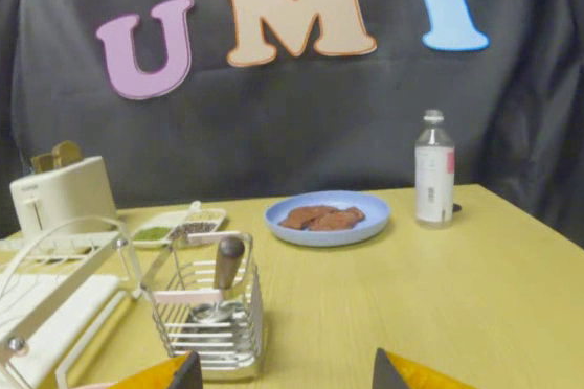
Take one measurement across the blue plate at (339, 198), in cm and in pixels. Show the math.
Actual size ≈ 19.4 cm
Edge pixels: (265, 218), (388, 218)
Size in pixels = 388 − 265 = 123 px
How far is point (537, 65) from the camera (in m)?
0.57
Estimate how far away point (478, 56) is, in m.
0.60
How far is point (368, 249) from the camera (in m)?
0.45
